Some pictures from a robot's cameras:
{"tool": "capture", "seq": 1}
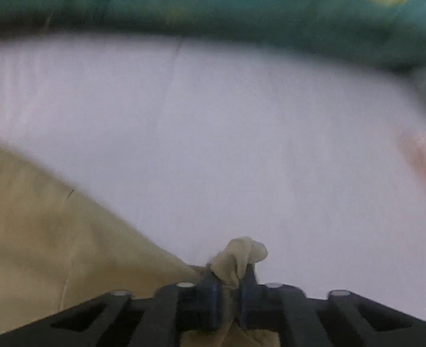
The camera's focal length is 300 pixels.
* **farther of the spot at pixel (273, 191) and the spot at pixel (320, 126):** spot at pixel (320, 126)
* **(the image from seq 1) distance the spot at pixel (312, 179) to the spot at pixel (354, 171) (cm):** 6
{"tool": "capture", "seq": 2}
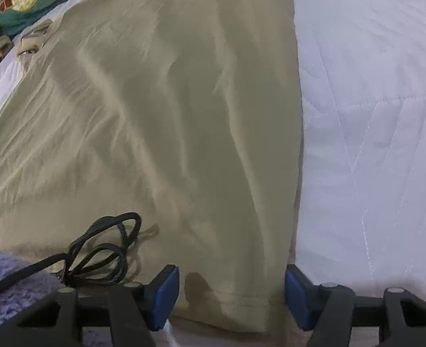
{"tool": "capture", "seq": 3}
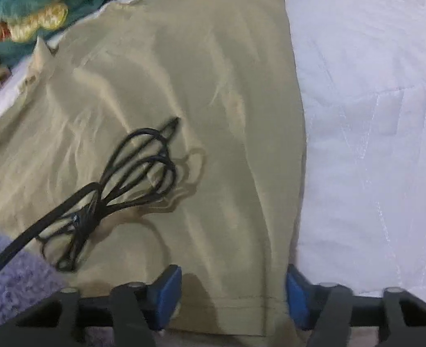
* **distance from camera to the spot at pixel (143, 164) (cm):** 20
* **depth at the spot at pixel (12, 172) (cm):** 32
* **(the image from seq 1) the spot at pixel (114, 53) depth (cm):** 35
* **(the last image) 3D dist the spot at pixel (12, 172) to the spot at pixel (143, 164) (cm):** 23
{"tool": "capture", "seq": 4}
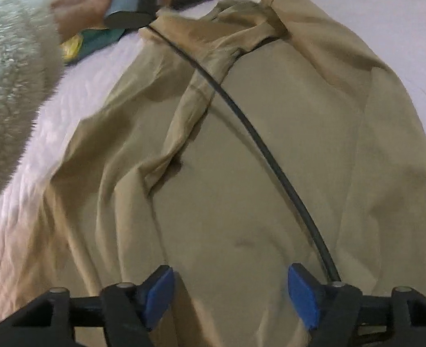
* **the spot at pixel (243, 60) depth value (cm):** 28
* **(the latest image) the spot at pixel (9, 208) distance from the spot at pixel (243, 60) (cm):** 31
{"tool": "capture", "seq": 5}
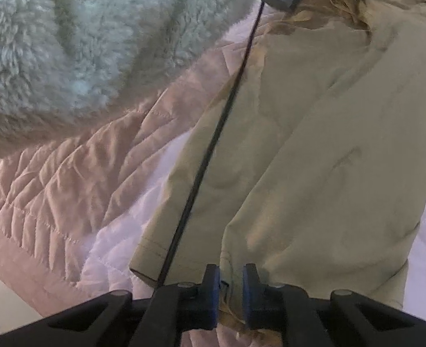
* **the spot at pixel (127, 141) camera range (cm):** 25
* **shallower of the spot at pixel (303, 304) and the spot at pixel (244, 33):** spot at pixel (303, 304)
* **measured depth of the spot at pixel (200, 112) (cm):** 25
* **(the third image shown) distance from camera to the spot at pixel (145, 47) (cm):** 34
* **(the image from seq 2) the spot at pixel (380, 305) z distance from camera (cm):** 7
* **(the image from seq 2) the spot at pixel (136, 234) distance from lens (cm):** 19
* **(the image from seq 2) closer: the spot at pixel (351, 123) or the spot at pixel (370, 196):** spot at pixel (370, 196)
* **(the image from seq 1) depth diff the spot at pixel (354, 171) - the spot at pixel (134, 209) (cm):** 9
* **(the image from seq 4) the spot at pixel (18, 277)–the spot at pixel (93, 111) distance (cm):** 25
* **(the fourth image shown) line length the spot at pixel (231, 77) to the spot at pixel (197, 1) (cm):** 55
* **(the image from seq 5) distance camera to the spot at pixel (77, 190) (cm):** 24
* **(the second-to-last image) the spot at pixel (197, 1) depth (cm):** 69
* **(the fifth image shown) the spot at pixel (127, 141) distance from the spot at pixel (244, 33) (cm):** 19
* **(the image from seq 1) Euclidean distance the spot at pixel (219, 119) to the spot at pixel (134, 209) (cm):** 14
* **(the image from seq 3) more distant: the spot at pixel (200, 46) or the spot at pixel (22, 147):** spot at pixel (22, 147)
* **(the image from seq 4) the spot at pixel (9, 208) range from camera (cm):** 31
